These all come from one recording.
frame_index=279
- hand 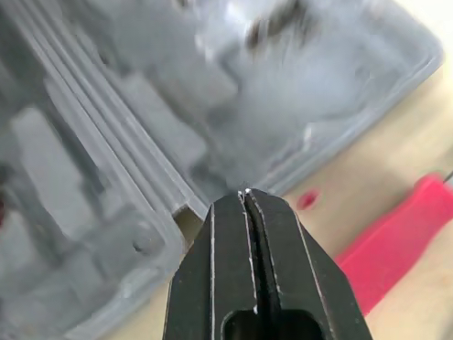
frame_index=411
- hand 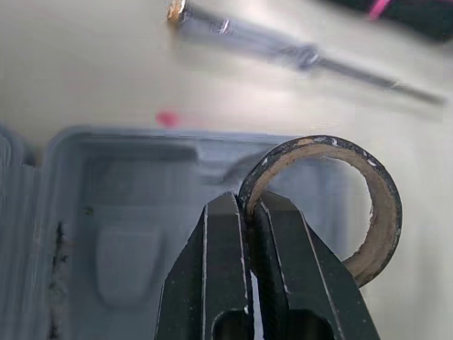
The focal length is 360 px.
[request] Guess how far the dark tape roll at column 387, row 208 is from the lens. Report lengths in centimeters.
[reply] about 9 cm
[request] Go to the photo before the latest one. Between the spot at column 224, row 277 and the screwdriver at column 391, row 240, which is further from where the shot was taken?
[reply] the screwdriver at column 391, row 240
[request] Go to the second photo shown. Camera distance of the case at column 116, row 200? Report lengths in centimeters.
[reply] about 15 cm
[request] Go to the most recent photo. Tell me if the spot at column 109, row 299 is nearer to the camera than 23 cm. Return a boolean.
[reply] true
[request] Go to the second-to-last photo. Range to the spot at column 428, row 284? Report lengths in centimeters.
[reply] about 14 cm
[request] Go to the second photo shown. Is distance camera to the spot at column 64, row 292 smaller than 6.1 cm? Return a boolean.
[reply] false
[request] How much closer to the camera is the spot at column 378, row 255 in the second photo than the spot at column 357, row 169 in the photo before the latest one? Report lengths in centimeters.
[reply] 7 cm
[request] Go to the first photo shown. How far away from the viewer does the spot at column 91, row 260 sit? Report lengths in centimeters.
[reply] about 15 cm
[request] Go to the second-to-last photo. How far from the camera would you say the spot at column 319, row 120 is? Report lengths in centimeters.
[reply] about 16 cm
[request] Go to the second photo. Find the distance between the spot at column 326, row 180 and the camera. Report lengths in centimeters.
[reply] about 15 cm
